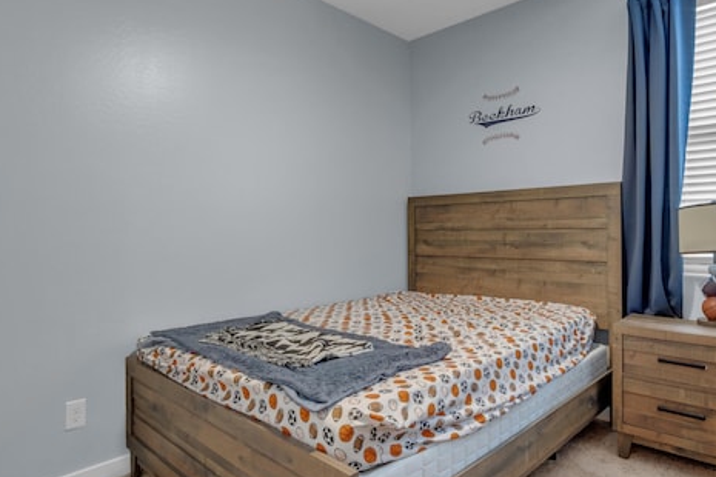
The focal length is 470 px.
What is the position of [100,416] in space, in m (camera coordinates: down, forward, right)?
(0.80, 2.21, -1.15)

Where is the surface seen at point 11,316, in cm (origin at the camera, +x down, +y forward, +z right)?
(31, 200, -138)

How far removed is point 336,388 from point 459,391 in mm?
430

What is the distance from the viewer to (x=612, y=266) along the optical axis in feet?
8.30

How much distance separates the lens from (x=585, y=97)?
275 cm

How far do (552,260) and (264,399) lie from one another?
2019 mm

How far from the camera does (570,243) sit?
2.71 m

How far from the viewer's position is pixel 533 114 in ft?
9.81

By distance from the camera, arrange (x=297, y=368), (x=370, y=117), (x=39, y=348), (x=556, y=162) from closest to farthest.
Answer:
(x=297, y=368) < (x=39, y=348) < (x=556, y=162) < (x=370, y=117)

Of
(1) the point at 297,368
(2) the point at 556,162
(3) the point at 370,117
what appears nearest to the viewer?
(1) the point at 297,368

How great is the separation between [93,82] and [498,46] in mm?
2471

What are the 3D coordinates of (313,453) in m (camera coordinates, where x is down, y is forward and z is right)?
(0.58, 1.28, -0.12)

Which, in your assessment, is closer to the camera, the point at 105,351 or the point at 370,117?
the point at 105,351

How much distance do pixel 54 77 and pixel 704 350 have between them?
3.04m

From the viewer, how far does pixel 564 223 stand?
2751 millimetres

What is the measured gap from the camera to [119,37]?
227cm

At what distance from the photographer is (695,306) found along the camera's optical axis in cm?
233

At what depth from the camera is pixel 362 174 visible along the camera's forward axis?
3.39 m

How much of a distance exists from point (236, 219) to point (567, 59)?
2.25 metres

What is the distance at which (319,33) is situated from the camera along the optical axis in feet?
10.2

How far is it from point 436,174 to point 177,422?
248 cm

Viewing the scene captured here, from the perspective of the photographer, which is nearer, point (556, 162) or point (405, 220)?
point (556, 162)

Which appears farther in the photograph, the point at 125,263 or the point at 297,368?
the point at 125,263
